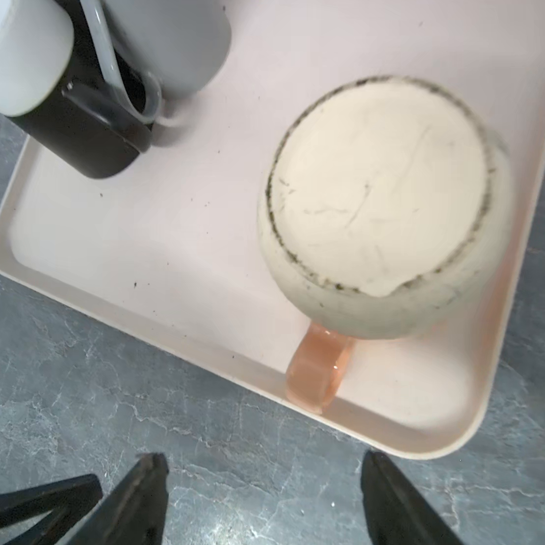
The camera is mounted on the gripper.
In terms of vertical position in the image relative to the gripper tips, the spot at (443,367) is further up.
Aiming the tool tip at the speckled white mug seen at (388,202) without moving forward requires 39 mm right and 62 mm up.
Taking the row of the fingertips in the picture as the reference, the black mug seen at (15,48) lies above it.
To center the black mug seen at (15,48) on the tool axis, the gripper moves 134 mm left and 113 mm up.
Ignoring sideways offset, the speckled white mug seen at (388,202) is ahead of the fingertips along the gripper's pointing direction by 38 mm.
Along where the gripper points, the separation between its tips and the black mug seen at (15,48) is 155 mm.
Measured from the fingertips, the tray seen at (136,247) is 196 mm away.
